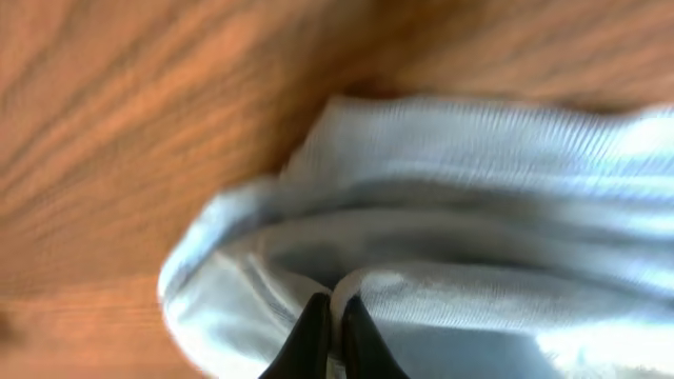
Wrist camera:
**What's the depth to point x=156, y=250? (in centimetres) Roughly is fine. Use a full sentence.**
Seen from the camera, point x=156, y=250 lies at a depth of 15 centimetres.

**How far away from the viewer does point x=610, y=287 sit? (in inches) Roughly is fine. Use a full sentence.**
The distance between the lens and point x=610, y=287 is 4 inches.

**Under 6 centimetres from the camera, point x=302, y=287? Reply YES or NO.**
NO

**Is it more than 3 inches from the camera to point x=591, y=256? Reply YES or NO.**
YES

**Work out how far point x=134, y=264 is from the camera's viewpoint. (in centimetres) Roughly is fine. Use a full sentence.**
Relative to the camera, point x=134, y=264 sits at a depth of 16 centimetres.

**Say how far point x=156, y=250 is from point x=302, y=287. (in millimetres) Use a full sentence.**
distance from point x=156, y=250 to point x=302, y=287 is roughly 82 millimetres

